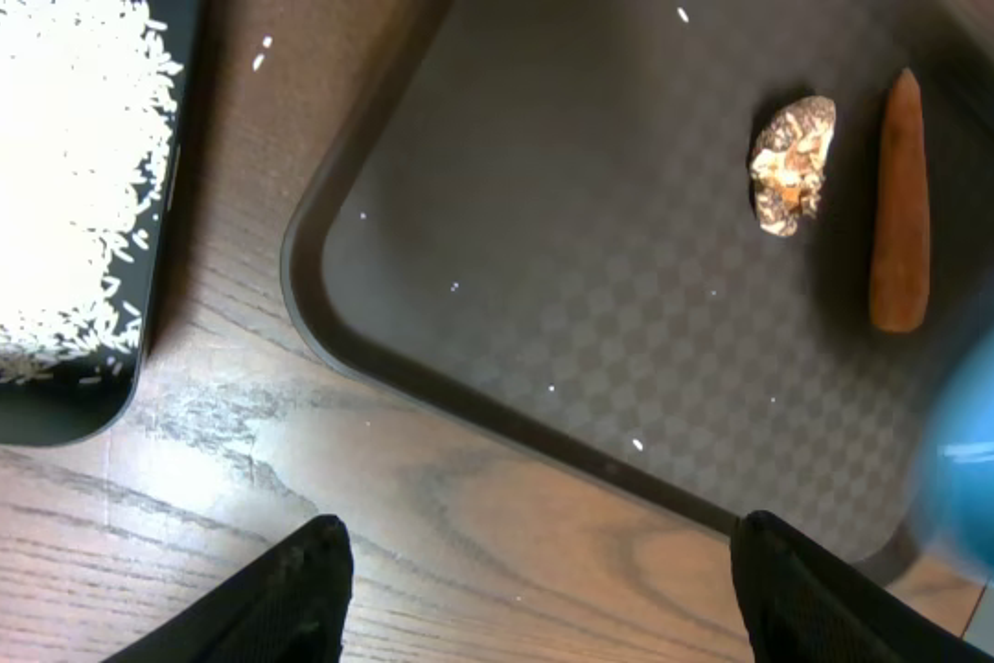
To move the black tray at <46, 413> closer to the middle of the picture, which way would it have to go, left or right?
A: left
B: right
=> B
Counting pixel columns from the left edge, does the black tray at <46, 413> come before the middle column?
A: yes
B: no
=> A
